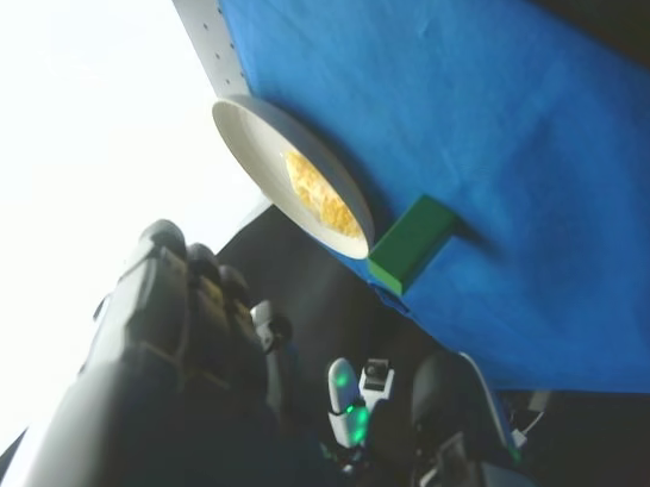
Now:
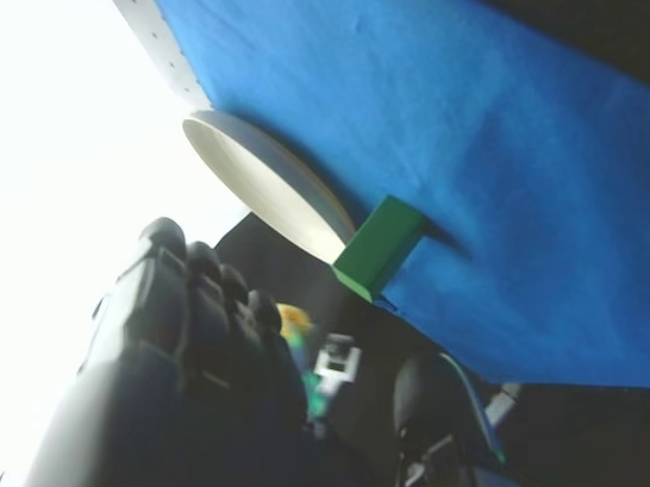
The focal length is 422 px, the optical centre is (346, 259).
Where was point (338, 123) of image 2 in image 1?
[386, 121]
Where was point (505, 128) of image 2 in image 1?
[556, 134]
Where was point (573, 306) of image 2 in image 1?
[595, 310]
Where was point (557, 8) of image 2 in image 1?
[626, 27]
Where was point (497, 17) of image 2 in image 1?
[566, 32]
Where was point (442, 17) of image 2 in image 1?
[512, 28]
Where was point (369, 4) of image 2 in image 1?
[442, 11]
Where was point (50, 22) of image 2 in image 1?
[105, 7]
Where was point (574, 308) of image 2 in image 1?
[596, 312]
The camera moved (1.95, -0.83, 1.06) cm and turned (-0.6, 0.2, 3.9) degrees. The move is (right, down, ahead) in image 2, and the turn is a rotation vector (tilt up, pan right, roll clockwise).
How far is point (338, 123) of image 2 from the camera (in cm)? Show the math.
Same point in image 1: (386, 121)
Lens distortion: small
With the camera's turn undone = (386, 121) rotated by (0.6, -0.2, -3.9) degrees = (375, 114)
Shift in x = 375 − 338 = 37 px
Pixels from centre = 375 − 346 = 29 px
Depth = (focal length × move right − pixels from centre × move ahead) ÷ shift = (422 × 1.95 − 29 × 1.06) ÷ 37 = (822.9 − 30.74) ÷ 37 = 792.16 ÷ 37 = 21.4 cm
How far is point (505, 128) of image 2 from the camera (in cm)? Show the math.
Same point in image 1: (556, 134)
Lens distortion: too large to triangulate
Estimated depth ≈ 13.9 cm
